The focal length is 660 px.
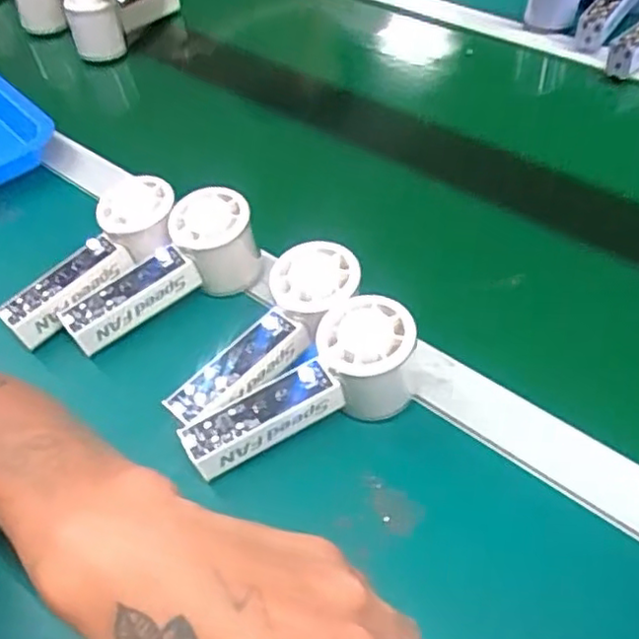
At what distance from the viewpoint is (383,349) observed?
374mm

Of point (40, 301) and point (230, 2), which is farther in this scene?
point (230, 2)

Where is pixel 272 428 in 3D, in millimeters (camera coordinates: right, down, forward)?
(-27, 64, 383)

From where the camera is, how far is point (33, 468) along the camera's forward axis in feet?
0.81

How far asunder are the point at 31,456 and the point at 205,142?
616 mm

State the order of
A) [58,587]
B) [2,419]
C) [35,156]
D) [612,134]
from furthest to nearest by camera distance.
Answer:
[612,134], [35,156], [2,419], [58,587]

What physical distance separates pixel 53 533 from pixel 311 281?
0.795ft

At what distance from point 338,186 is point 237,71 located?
172 millimetres

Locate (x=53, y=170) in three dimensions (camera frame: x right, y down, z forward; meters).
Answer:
(-0.253, -0.140, 0.645)

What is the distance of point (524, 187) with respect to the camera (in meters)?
0.66

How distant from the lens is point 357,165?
0.70 metres

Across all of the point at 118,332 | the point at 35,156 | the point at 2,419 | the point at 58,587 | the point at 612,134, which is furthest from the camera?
the point at 612,134

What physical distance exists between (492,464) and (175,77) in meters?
0.62

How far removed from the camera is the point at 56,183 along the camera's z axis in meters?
0.63

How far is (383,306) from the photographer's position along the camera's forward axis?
15.61 inches

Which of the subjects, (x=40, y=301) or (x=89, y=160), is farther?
(x=89, y=160)

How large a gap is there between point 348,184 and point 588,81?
0.27 meters

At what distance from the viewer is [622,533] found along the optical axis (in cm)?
35.3

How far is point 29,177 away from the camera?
633 millimetres

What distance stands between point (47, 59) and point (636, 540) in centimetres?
88.1

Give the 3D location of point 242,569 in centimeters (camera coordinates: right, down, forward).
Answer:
(-2.5, 8.2, 20.9)

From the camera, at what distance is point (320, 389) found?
1.261 ft

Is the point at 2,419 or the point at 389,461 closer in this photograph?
the point at 2,419
